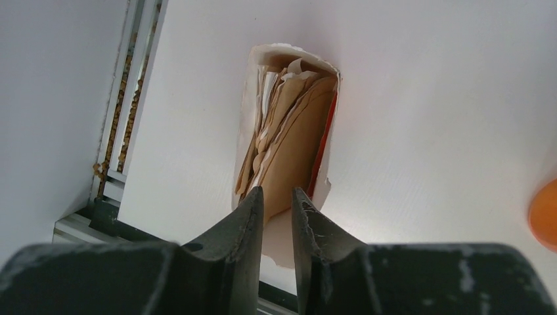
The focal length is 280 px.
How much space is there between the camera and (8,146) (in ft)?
0.901

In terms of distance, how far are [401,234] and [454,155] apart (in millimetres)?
102

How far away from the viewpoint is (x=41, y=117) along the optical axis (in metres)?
0.295

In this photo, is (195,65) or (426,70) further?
(195,65)

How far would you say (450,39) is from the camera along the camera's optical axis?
0.866ft

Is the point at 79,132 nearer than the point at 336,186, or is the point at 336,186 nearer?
the point at 336,186

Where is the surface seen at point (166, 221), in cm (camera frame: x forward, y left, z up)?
(35.4, 14.3, -7.9)

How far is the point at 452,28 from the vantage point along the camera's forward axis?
26.2 centimetres

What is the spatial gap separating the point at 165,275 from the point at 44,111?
1.182 feet

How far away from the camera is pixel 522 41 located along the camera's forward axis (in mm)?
256

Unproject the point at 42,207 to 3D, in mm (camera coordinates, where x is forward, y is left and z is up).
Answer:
(347, 295, -60)

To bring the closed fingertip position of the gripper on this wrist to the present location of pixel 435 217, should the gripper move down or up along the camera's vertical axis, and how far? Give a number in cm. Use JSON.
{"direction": "down", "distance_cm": 4.6}

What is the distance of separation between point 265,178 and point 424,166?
0.186m

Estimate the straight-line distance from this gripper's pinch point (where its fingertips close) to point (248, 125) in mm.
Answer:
61

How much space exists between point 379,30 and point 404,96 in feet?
0.227

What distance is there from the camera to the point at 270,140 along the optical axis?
0.203 meters

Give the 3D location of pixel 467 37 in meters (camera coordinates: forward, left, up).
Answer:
(0.261, -0.176, 0.114)

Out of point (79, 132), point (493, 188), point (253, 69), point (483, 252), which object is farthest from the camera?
point (79, 132)

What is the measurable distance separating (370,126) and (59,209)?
1.350ft

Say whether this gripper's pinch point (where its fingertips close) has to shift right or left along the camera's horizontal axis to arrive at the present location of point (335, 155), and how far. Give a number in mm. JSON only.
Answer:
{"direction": "right", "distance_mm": 62}

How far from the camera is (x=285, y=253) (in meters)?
0.200

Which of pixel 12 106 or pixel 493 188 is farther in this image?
pixel 493 188

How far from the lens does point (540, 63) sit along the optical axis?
0.259 meters

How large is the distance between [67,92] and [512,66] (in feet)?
1.506

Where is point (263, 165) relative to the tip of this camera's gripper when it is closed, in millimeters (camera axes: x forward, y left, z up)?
(52, 10, 13)

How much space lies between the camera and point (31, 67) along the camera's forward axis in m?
0.264

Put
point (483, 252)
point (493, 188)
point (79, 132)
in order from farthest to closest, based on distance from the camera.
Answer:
point (79, 132)
point (493, 188)
point (483, 252)
